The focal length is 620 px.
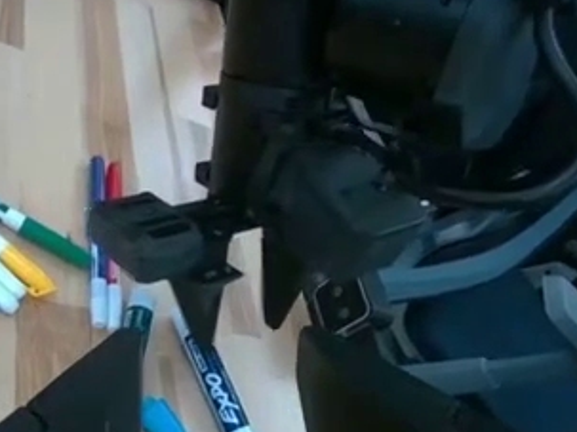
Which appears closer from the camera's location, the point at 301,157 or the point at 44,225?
the point at 301,157

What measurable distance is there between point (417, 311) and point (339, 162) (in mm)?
946

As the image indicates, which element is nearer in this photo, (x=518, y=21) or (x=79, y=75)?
(x=518, y=21)

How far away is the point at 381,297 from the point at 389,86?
228 millimetres

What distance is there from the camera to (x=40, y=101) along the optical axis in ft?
1.43

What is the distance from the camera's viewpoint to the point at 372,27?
10.29 inches

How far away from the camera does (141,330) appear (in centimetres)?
35.1

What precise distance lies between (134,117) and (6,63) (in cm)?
10.8

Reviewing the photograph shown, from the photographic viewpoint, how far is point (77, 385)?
0.08 meters

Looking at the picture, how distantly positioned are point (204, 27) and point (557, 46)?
47.6 cm

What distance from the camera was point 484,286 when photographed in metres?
1.16

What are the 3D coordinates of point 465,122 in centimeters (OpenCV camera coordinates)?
(6.4, -3.4, 24.7)

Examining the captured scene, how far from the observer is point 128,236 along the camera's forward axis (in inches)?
10.48

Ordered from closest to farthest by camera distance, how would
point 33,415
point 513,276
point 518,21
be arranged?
point 33,415 < point 518,21 < point 513,276

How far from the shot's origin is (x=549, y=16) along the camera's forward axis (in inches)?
9.77

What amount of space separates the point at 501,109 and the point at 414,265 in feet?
3.19

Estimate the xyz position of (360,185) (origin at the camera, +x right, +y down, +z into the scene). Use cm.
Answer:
(3.1, -1.3, 29.3)

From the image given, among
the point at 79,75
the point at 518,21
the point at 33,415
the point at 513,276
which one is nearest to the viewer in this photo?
the point at 33,415

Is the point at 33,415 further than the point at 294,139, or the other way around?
the point at 294,139

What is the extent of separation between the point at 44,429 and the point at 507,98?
237 mm

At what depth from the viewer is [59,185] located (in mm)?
398

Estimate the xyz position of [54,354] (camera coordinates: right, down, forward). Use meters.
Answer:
(-0.128, 0.076, 0.320)

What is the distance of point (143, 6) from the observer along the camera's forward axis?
2.018ft
